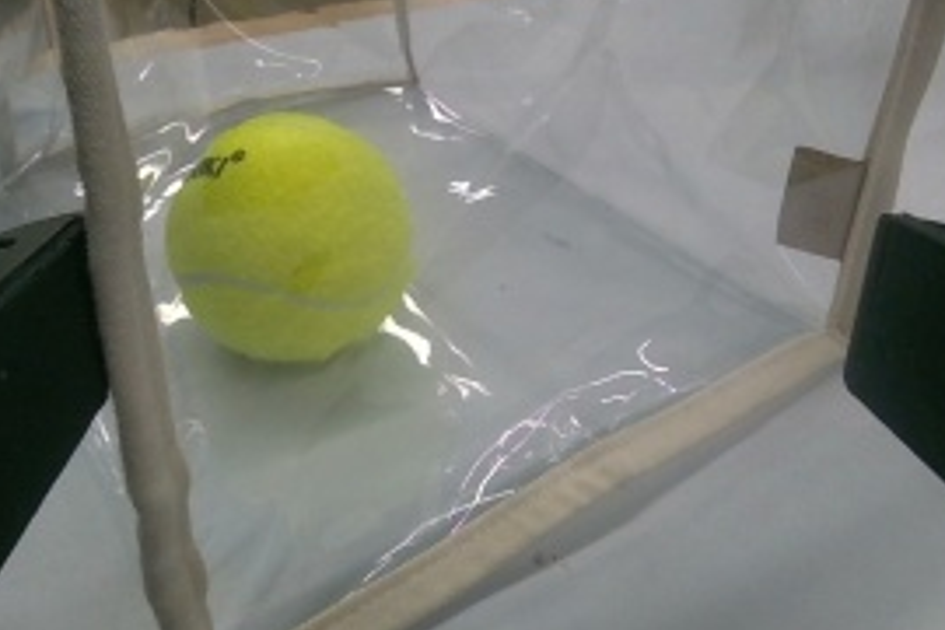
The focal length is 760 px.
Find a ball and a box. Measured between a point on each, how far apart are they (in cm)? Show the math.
Ball: at (292, 236), depth ≈ 19.3 cm
Box: at (99, 159), depth ≈ 7.7 cm
Offset in the image plane ≈ 1.0 cm
Depth offset = 19.3 - 7.7 = 11.6 cm
Distance = sqrt(offset in the image plane^2 + depth offset^2) = sqrt(1.0^2 + 11.6^2) = 11.6 cm
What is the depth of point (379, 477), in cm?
18.9
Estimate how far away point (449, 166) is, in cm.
32.8
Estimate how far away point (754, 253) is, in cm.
27.5
